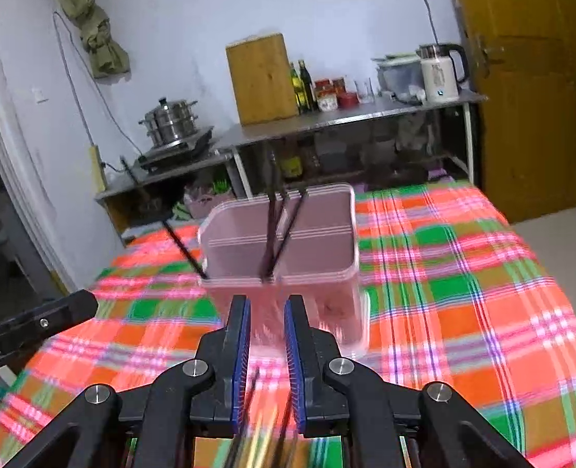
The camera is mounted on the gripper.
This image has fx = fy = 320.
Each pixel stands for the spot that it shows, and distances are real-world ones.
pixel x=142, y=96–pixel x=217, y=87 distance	1.5 ft
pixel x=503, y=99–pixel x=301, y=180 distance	3.6 ft
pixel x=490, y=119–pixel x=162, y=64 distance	5.5 ft
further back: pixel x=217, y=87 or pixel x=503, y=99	pixel x=217, y=87
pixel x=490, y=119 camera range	3.8 ft
